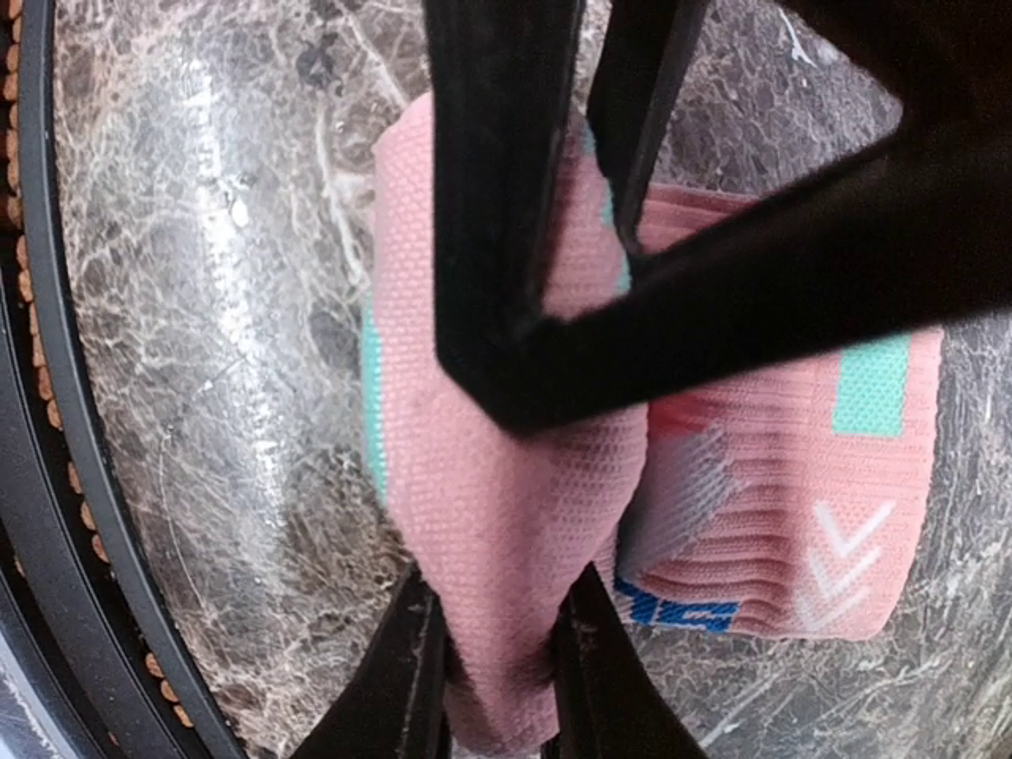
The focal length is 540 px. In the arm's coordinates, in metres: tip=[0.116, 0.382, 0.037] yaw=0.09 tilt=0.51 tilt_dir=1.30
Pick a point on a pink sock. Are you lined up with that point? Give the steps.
Pink sock: at (770, 525)
Where the gripper would land: (497, 574)
Error right in the picture ≈ 0.049 m
Error up in the picture ≈ 0.004 m
Picture right, in the arm's axes = (cos(yaw), sin(yaw)) = (cos(0.09), sin(0.09)) = (0.996, 0.090)
Picture up, in the arm's axes = (-sin(yaw), cos(yaw)) = (-0.090, 0.996)
Move = error right · picture right + error up · picture up = 0.049 · (0.996, 0.090) + 0.004 · (-0.090, 0.996) = (0.048, 0.008) m
Goal = tip + move = (0.116, 0.382) + (0.048, 0.008) = (0.164, 0.390) m
Length of the move = √(0.048² + 0.008²) = 0.049 m
Lined up (within 0.02 m)? 0.049 ≥ 0.02, so no
